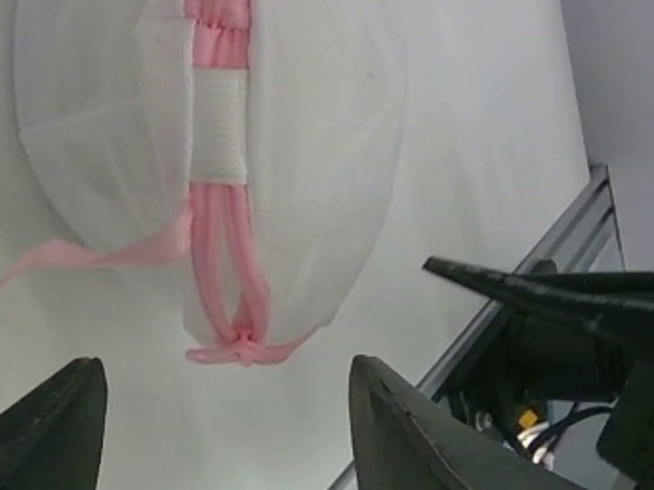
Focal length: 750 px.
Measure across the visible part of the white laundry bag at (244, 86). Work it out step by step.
Real size ≈ 11.9 cm
Edges: (16, 47), (403, 113)
Size in pixels = √((403 − 16)² + (113 − 47)²) = 393 px
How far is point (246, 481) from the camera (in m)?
0.317
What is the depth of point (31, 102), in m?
0.227
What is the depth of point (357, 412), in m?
0.140
